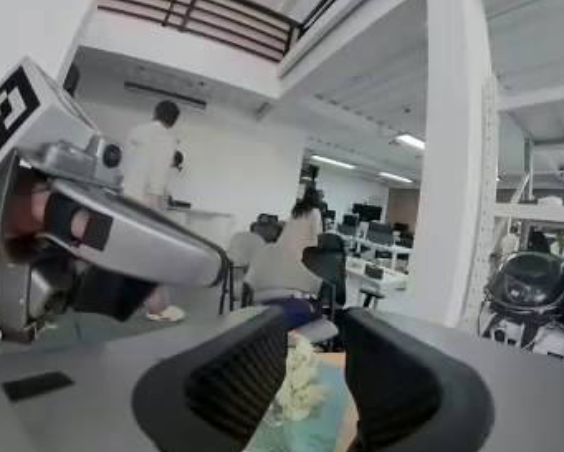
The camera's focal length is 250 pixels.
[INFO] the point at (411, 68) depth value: 196 cm
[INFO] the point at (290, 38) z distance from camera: 288 cm
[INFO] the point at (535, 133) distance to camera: 83 cm
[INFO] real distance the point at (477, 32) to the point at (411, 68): 146 cm
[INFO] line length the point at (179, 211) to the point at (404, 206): 420 cm
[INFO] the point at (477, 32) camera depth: 73 cm
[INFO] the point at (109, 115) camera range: 310 cm
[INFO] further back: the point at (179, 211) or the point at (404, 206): The point at (404, 206)
